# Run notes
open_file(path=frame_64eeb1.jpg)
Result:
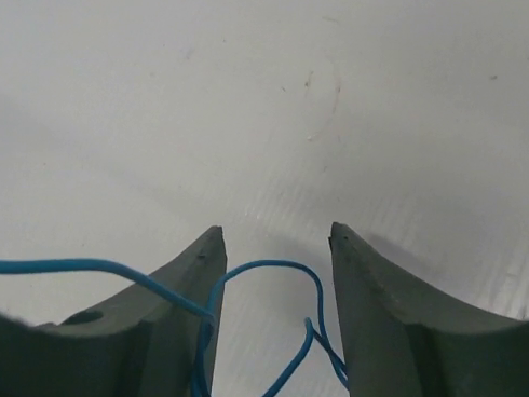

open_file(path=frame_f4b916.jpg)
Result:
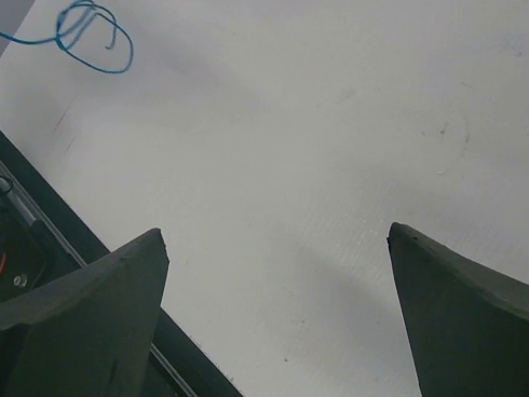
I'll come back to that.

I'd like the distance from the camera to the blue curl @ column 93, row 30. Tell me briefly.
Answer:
20.0 inches or so.
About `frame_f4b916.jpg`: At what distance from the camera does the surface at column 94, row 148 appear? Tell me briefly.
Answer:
17.8 inches from the camera.
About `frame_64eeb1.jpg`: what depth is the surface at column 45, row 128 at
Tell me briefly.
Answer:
It's 11.0 inches away.
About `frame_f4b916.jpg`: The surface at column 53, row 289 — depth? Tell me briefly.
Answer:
Depth: 3.7 inches.
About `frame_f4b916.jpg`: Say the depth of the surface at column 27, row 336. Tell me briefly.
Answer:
Looks like 2.8 inches.
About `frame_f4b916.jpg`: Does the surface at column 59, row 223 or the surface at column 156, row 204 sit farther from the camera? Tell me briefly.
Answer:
My answer is the surface at column 59, row 223.
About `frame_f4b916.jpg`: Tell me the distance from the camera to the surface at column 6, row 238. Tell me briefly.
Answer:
It's roughly 18.3 inches from the lens.
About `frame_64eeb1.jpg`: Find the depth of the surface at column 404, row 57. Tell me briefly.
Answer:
It's 7.8 inches away.
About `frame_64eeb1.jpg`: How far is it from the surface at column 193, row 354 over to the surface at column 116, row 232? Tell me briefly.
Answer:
Straight line: 6.3 inches.
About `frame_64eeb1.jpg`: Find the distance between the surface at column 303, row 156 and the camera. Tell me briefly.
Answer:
It's 8.2 inches away.
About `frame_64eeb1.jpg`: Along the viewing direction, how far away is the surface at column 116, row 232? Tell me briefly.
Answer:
9.6 inches from the camera.
